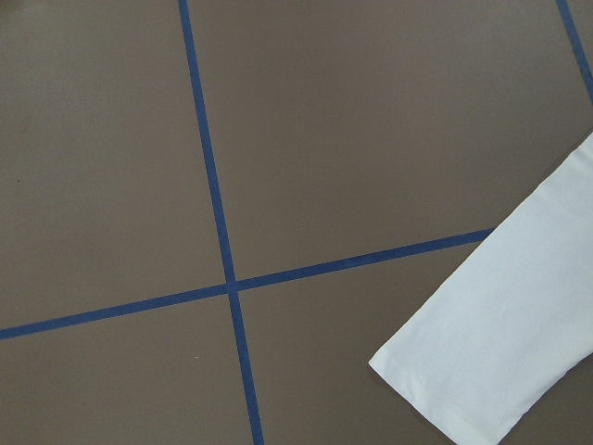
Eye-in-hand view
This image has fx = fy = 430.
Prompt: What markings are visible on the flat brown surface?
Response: The surface is marked with straight blue lines, two of which cross each other.

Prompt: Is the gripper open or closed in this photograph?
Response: This cannot be determined, as no gripper fingers are clearly visible in the photograph.

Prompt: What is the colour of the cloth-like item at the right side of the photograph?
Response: The cloth-like item is white.

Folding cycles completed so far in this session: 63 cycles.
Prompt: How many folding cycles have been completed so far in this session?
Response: 63 cycles.

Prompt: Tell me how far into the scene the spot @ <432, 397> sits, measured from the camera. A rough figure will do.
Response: 40 cm.

